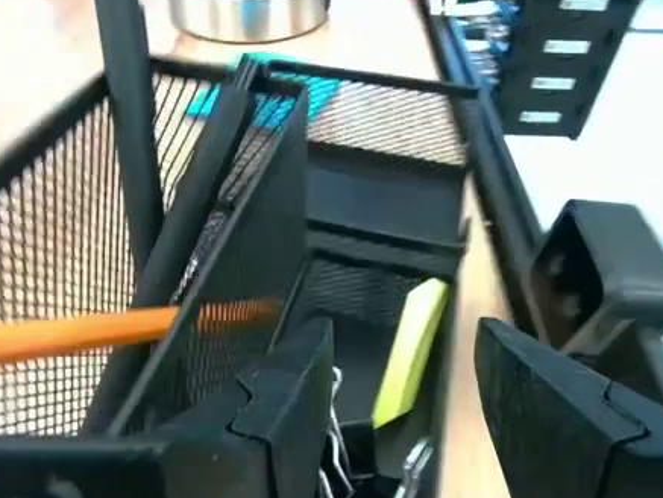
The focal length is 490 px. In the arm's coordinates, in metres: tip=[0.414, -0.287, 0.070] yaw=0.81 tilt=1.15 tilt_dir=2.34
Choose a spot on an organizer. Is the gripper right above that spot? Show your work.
Organizer: pixel (360, 178)
Spot straight below the gripper: (362, 473)
Offset right in the image ≈ 0.002 m
Offset up in the image ≈ 0.155 m
Image right, in the arm's axes = (cos(yaw), sin(yaw)) = (cos(0.81), sin(0.81)) = (0.689, 0.724)
Image up, in the arm's axes = (-sin(yaw), cos(yaw)) = (-0.724, 0.689)
Move = offset right · image right + offset up · image up = 0.002 · (0.689, 0.724) + 0.155 · (-0.724, 0.689) = (-0.111, 0.108) m
Target = tip + move = (0.414, -0.287) + (-0.111, 0.108) = (0.303, -0.179) m
Length of the move = √((-0.111)² + 0.108²) = 0.155 m
Lined up (within 0.02 m)? 0.155 ≥ 0.02, so no
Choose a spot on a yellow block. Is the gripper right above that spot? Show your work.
Yellow block: pixel (410, 345)
Spot straight below the gripper: (362, 473)
Offset right in the image ≈ 0.017 m
Offset up in the image ≈ 0.039 m
Image right, in the arm's axes = (cos(yaw), sin(yaw)) = (cos(0.81), sin(0.81)) = (0.689, 0.724)
Image up, in the arm's axes = (-sin(yaw), cos(yaw)) = (-0.724, 0.689)
Move = offset right · image right + offset up · image up = 0.017 · (0.689, 0.724) + 0.039 · (-0.724, 0.689) = (-0.017, 0.039) m
Target = tip + move = (0.414, -0.287) + (-0.017, 0.039) = (0.397, -0.248) m
Length of the move = √((-0.017)² + 0.039²) = 0.043 m
Lined up (within 0.02 m)? 0.043 ≥ 0.02, so no
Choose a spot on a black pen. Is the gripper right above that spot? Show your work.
Black pen: pixel (120, 117)
Spot straight below the gripper: (362, 473)
Offset right in the image ≈ -0.072 m
Offset up in the image ≈ 0.051 m
Image right, in the arm's axes = (cos(yaw), sin(yaw)) = (cos(0.81), sin(0.81)) = (0.689, 0.724)
Image up, in the arm's axes = (-sin(yaw), cos(yaw)) = (-0.724, 0.689)
Move = offset right · image right + offset up · image up = -0.072 · (0.689, 0.724) + 0.051 · (-0.724, 0.689) = (-0.087, -0.017) m
Target = tip + move = (0.414, -0.287) + (-0.087, -0.017) = (0.327, -0.304) m
Length of the move = √((-0.087)² + (-0.017)²) = 0.089 m
Lined up (within 0.02 m)? 0.089 ≥ 0.02, so no
